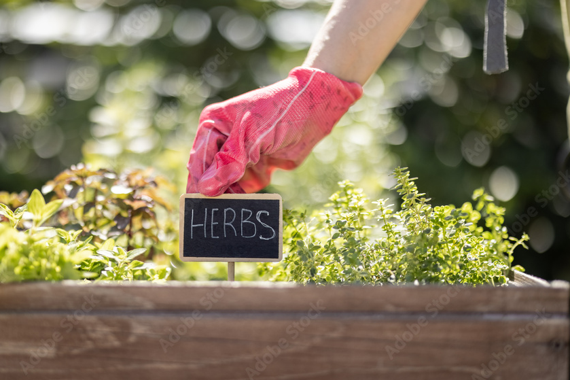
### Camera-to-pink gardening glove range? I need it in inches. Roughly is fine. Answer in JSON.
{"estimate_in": 21}

